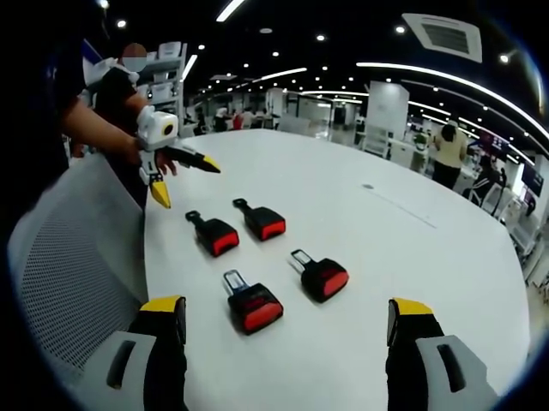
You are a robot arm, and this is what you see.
So is the spot at pixel column 304, row 190 further from the camera than 65 cm, would you say? Return a boolean.

false

So is the spot at pixel column 147, row 257 further from the camera than 10 cm, would you say? Return a boolean.

true

So is the spot at pixel column 315, row 351 further from the camera than 9 cm, would you say? Return a boolean.

true

